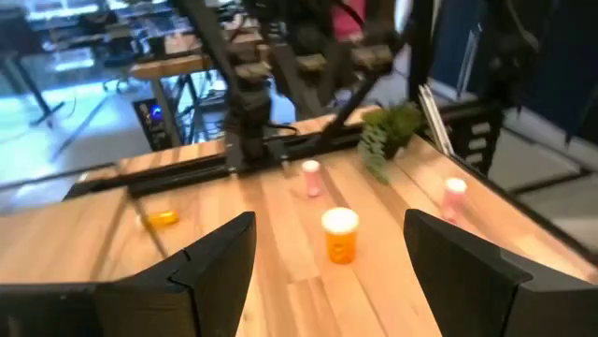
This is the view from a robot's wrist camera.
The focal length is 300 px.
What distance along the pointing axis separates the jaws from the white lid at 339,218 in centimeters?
25.0 cm
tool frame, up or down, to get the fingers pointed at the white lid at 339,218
down
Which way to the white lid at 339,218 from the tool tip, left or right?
right
